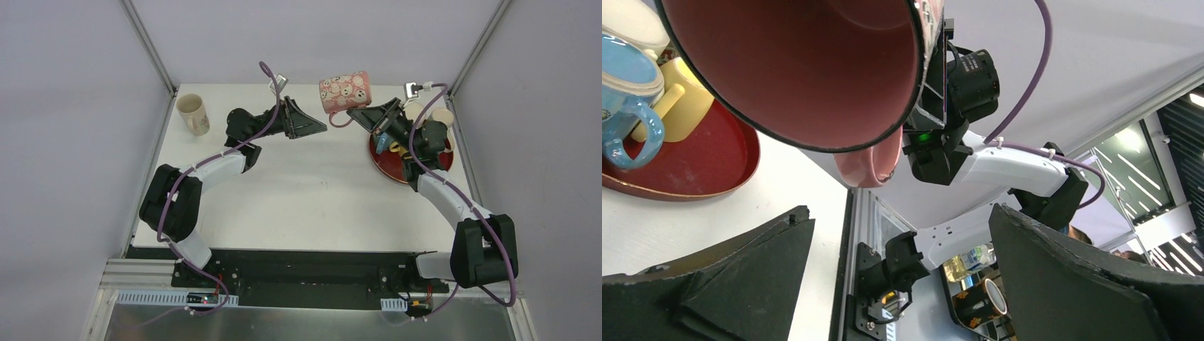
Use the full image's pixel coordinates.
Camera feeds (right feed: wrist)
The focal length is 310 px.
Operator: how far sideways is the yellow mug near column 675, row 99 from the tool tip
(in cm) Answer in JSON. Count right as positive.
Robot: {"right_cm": -29.0}
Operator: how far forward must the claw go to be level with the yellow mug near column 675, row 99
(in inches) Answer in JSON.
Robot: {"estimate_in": 9.1}
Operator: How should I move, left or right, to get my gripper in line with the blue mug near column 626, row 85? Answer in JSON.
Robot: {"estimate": "left"}
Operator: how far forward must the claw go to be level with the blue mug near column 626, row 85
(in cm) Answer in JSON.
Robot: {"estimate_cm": 17.4}
